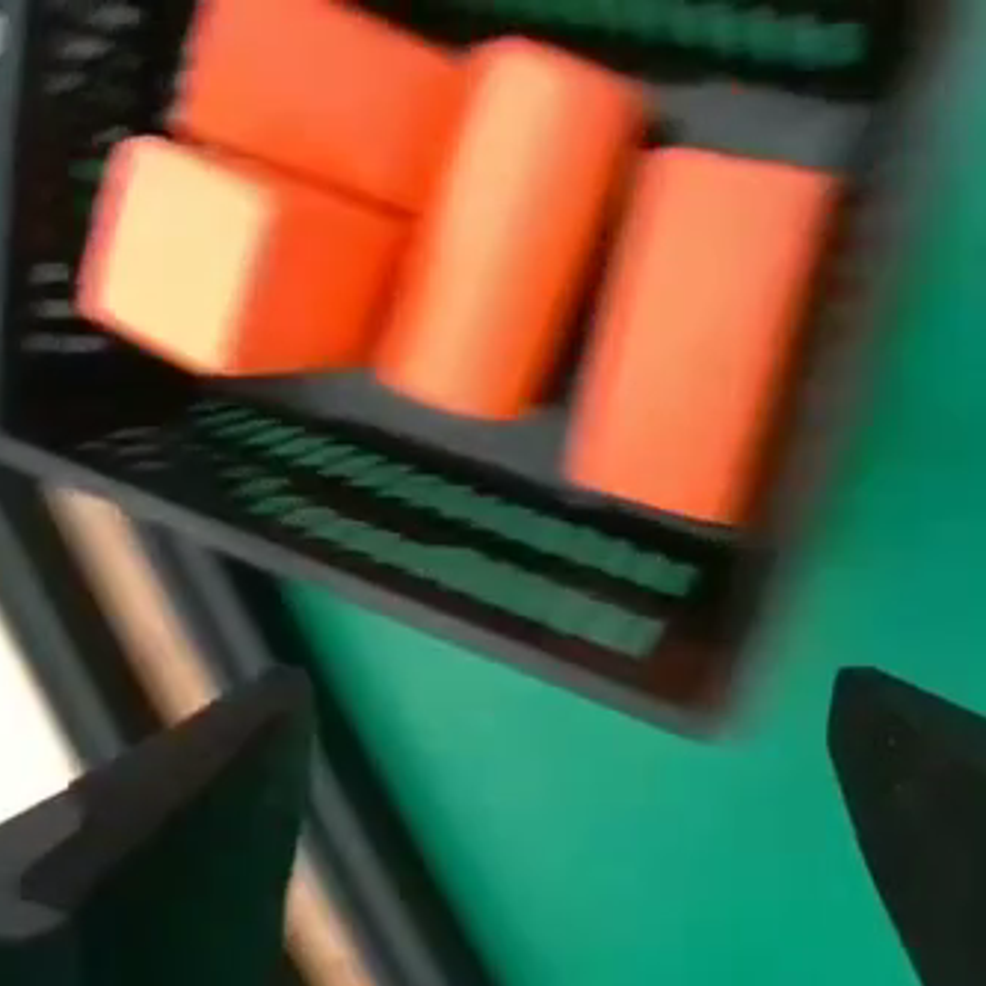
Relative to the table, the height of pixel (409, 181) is thirty-two millimetres.
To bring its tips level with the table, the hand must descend ninety millimetres.
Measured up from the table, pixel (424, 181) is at thirty millimetres.
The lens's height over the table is one hundred eighty-nine millimetres.
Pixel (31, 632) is seventeen millimetres above the table.
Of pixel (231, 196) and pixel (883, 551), pixel (231, 196) is higher.
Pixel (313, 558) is fifty-two millimetres above the table.
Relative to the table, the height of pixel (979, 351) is zero millimetres.
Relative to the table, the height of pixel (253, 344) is fifty-nine millimetres.
